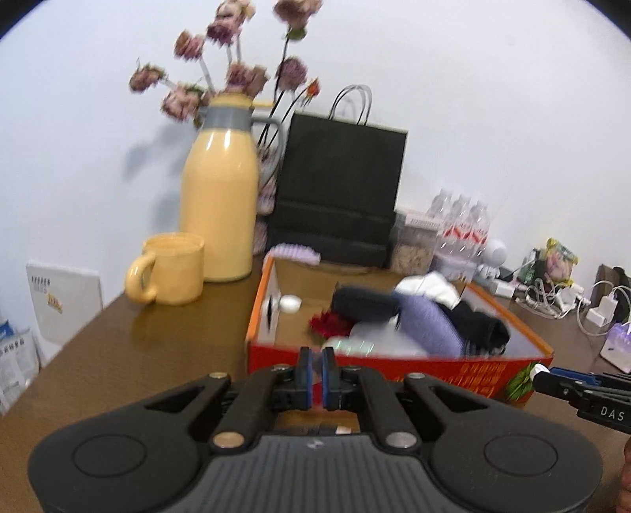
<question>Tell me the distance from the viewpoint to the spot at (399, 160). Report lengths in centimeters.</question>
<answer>57.1</answer>
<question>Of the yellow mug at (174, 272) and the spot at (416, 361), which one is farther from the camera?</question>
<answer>yellow mug at (174, 272)</answer>
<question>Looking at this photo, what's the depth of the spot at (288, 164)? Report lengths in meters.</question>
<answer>0.580</answer>
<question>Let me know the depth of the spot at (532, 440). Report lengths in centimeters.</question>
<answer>4.8</answer>
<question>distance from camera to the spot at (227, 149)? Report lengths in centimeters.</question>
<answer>41.7</answer>
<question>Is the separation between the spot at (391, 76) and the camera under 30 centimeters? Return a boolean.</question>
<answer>false</answer>
